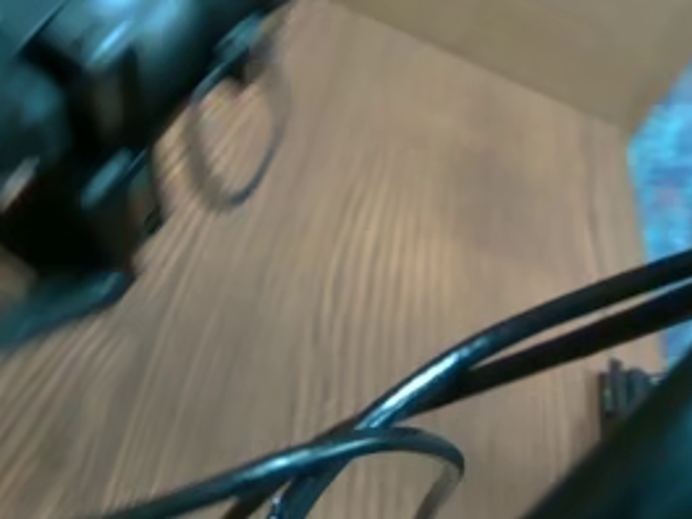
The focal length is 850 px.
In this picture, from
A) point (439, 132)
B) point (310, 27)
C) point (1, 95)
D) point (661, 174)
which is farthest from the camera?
point (661, 174)

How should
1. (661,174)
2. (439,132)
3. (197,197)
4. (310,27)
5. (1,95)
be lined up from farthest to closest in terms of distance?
1. (661,174)
2. (310,27)
3. (439,132)
4. (197,197)
5. (1,95)

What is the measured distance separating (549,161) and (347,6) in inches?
10.49

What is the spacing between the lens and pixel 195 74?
0.784 ft

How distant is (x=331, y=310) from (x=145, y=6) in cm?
34.9

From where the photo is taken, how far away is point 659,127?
95.3 cm

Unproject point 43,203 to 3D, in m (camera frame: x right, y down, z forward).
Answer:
(-0.096, -0.018, 0.263)

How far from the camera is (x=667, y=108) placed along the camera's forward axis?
940 mm

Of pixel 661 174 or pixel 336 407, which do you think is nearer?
pixel 336 407

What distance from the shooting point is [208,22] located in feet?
0.77

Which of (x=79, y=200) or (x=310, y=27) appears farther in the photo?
(x=310, y=27)

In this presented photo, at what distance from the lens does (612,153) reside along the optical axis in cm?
88.6

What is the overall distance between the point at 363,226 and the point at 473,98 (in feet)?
0.92

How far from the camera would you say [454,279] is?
630 mm

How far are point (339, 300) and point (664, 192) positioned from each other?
0.57 metres

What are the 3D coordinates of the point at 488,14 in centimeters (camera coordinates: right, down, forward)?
(14.1, -24.7, 88.9)

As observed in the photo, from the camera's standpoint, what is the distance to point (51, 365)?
43.3 cm

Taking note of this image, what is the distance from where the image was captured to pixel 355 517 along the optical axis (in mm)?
444

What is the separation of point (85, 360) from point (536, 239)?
1.312 ft

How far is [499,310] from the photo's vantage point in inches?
24.51

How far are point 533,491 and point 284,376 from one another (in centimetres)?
16.2

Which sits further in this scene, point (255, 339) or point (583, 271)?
point (583, 271)

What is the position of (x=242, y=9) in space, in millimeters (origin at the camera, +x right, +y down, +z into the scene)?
(-30, -71, 242)
